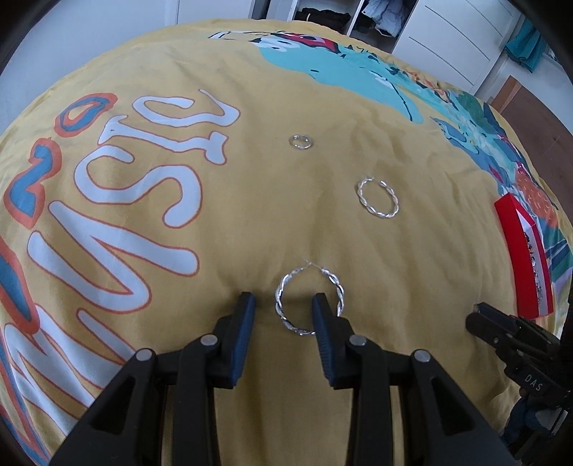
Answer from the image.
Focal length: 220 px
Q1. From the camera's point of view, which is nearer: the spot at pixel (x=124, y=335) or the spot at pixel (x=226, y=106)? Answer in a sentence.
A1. Depth-wise, of the spot at pixel (x=124, y=335) and the spot at pixel (x=226, y=106), the nearer is the spot at pixel (x=124, y=335).

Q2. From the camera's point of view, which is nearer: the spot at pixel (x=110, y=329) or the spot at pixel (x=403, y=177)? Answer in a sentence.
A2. Depth-wise, of the spot at pixel (x=110, y=329) and the spot at pixel (x=403, y=177), the nearer is the spot at pixel (x=110, y=329).

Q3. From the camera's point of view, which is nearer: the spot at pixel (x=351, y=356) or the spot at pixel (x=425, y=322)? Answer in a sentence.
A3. Depth-wise, of the spot at pixel (x=351, y=356) and the spot at pixel (x=425, y=322), the nearer is the spot at pixel (x=351, y=356).

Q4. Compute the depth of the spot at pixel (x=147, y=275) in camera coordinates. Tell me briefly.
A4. The spot at pixel (x=147, y=275) sits 8.9 cm from the camera.

